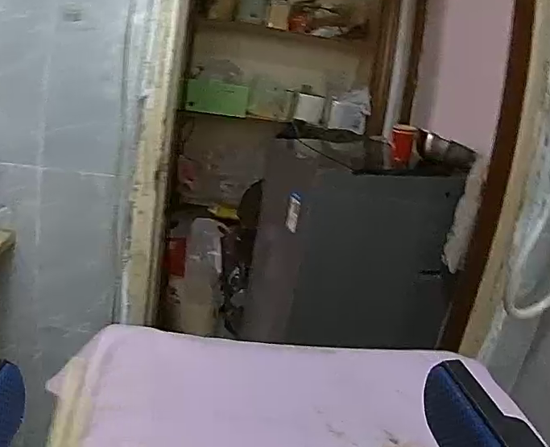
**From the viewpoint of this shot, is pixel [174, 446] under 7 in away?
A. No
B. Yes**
A.

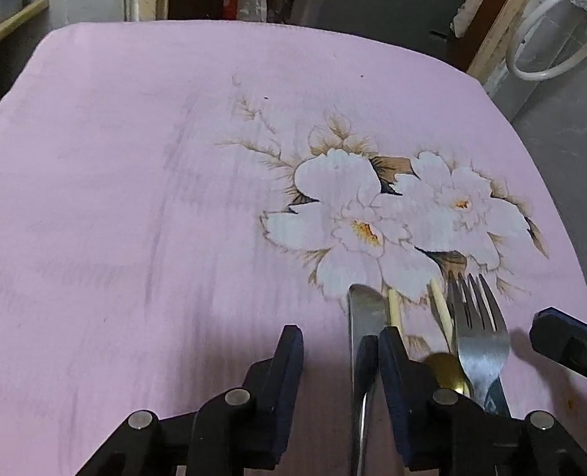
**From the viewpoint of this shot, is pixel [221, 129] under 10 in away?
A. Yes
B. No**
A.

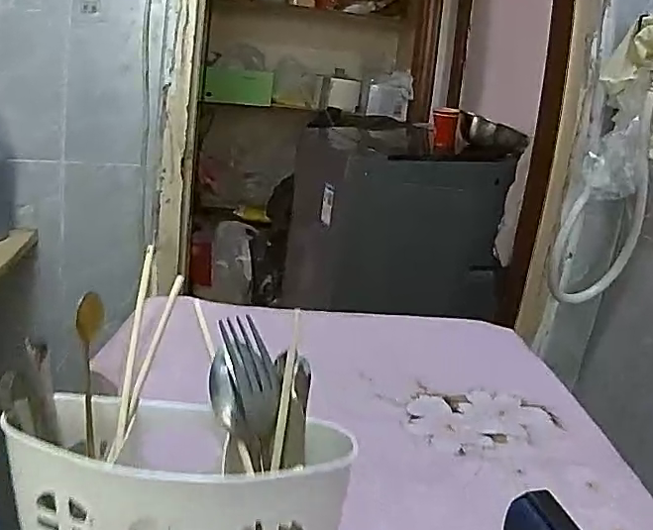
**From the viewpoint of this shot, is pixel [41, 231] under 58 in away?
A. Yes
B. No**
A.

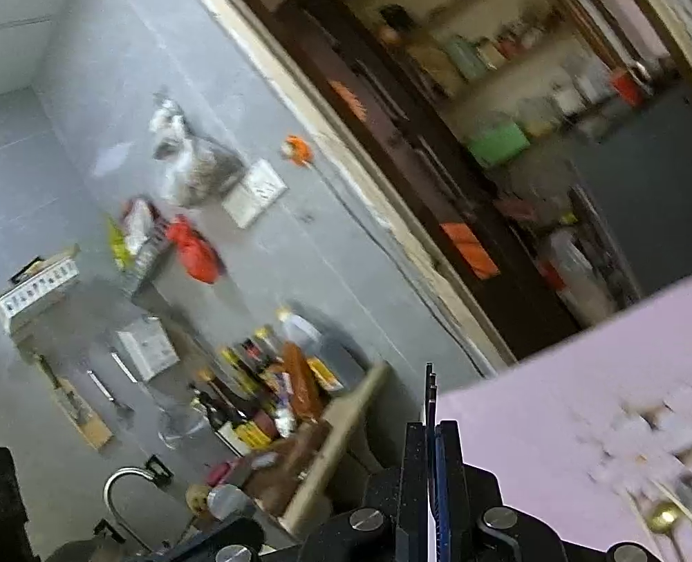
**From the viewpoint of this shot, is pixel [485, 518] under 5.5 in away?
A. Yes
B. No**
A.

